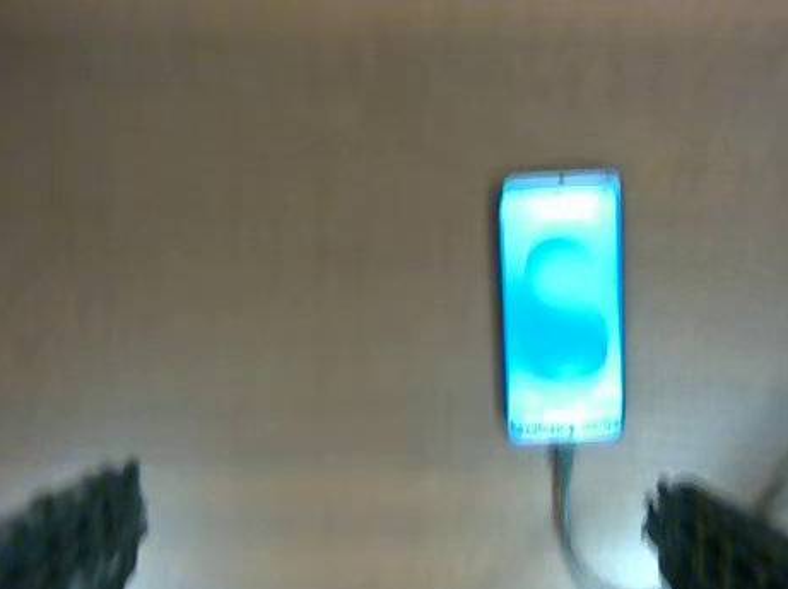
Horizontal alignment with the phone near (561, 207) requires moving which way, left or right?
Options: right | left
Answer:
right
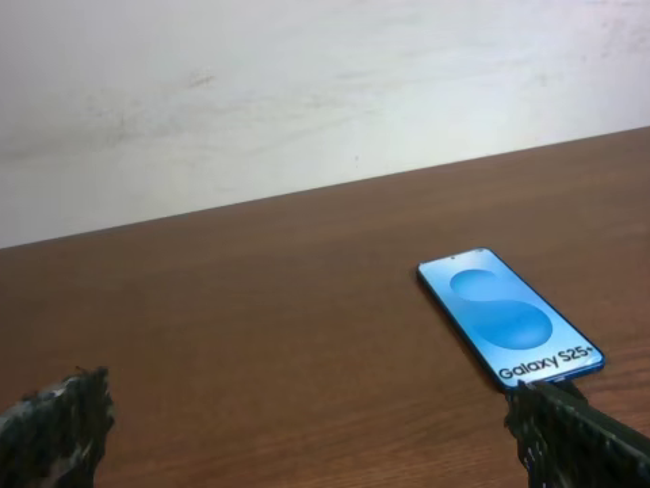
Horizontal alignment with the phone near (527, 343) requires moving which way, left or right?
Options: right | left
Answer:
right
